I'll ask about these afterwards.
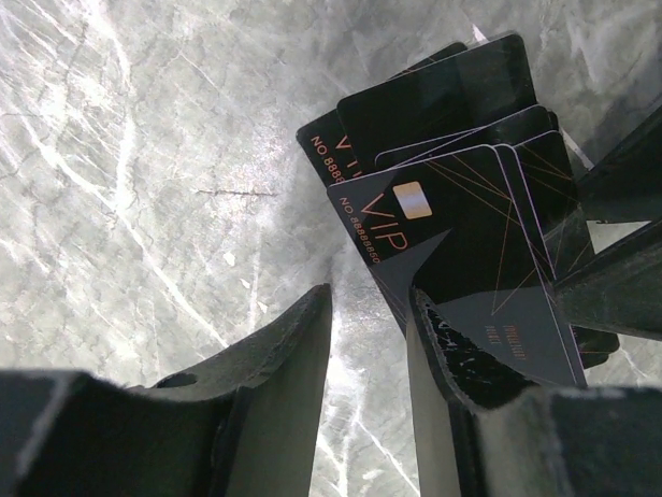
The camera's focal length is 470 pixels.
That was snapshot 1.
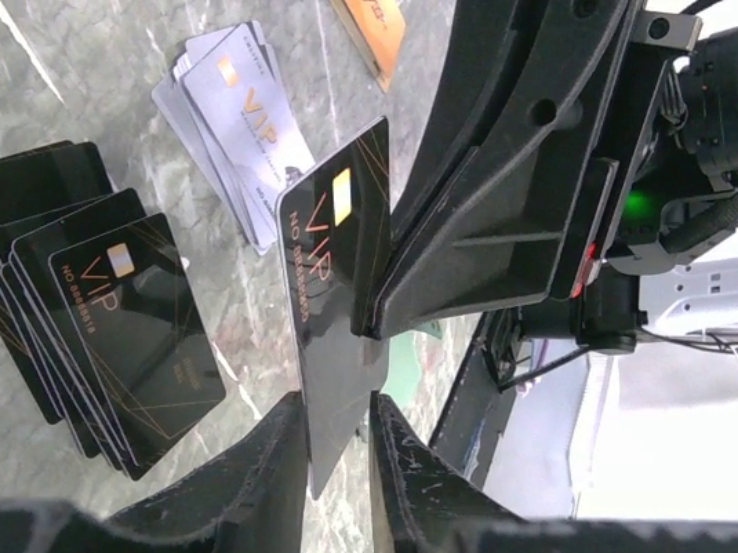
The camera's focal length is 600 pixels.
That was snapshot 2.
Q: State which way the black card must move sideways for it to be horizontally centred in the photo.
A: right
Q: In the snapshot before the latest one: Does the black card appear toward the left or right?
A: right
